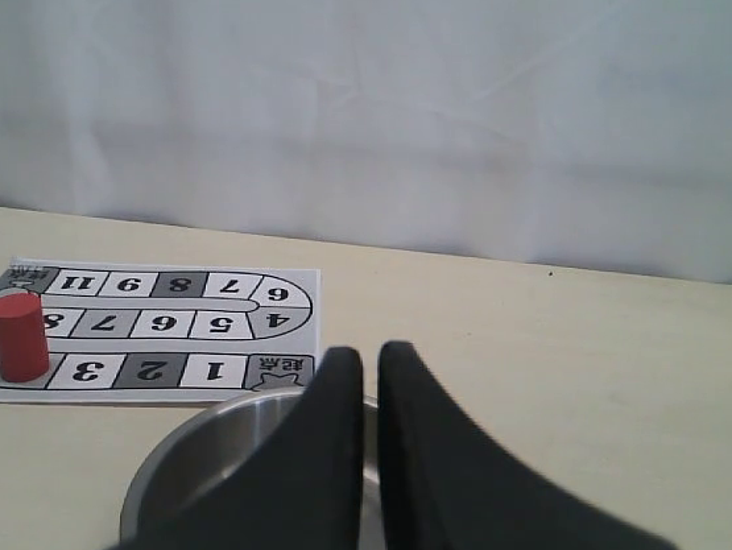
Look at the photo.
The camera is separated from the spot at (74, 280) by 0.606 m.
Of the two, the spot at (330, 438) and the spot at (611, 78), the farther is the spot at (611, 78).
The distance between the camera and the spot at (280, 396) comes out to 0.410 m.
The depth of the spot at (352, 61) is 0.632 m.
From the spot at (611, 78) to the spot at (280, 396) it is 0.439 m.
